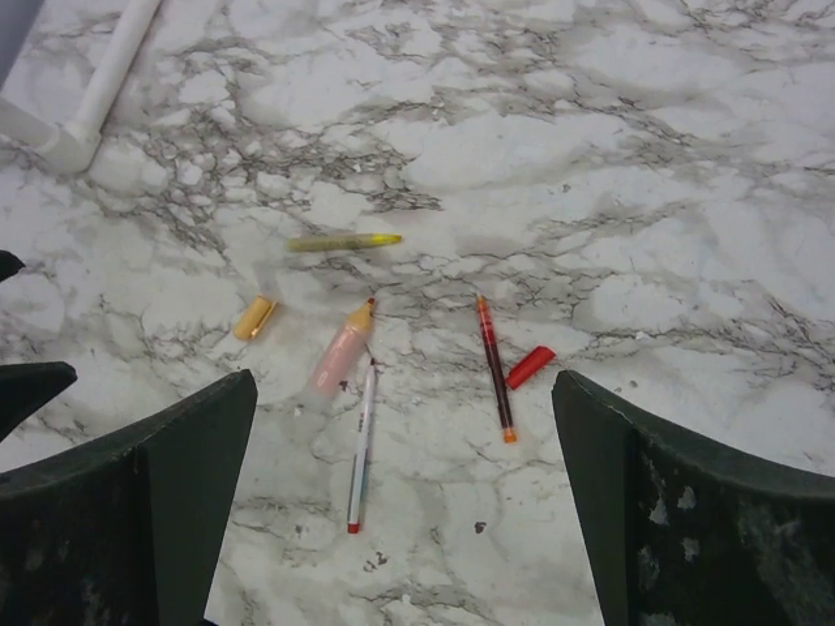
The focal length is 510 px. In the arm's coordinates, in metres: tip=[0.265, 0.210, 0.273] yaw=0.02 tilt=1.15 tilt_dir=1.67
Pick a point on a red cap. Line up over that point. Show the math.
Red cap: at (540, 355)
Where the gripper would land: (483, 430)
Gap right in the picture ≈ 0.047 m
Gap up in the picture ≈ 0.054 m
Picture right, in the arm's axes = (cos(yaw), sin(yaw)) = (cos(0.02), sin(0.02)) = (1.000, 0.020)
Picture up, in the arm's axes = (-sin(yaw), cos(yaw)) = (-0.020, 1.000)
Move = gap right × picture right + gap up × picture up = 0.047 × (1.000, 0.020) + 0.054 × (-0.020, 1.000) = (0.046, 0.055) m
Goal = tip + move = (0.265, 0.210) + (0.046, 0.055) = (0.311, 0.265) m
Distance to move = √(0.046² + 0.055²) = 0.072 m
Lined up before the move (within 0.02 m)? 0.072 ≥ 0.02, so no
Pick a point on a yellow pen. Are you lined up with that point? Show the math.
Yellow pen: at (337, 241)
Where the gripper would land: (483, 430)
Gap right in the picture ≈ -0.117 m
Gap up in the picture ≈ 0.162 m
Picture right, in the arm's axes = (cos(yaw), sin(yaw)) = (cos(0.02), sin(0.02)) = (1.000, 0.020)
Picture up, in the arm's axes = (-sin(yaw), cos(yaw)) = (-0.020, 1.000)
Move = gap right × picture right + gap up × picture up = -0.117 × (1.000, 0.020) + 0.162 × (-0.020, 1.000) = (-0.120, 0.160) m
Goal = tip + move = (0.265, 0.210) + (-0.120, 0.160) = (0.145, 0.370) m
Distance to move = √((-0.120)² + 0.160²) = 0.200 m
Lined up (within 0.02 m)? 0.200 ≥ 0.02, so no
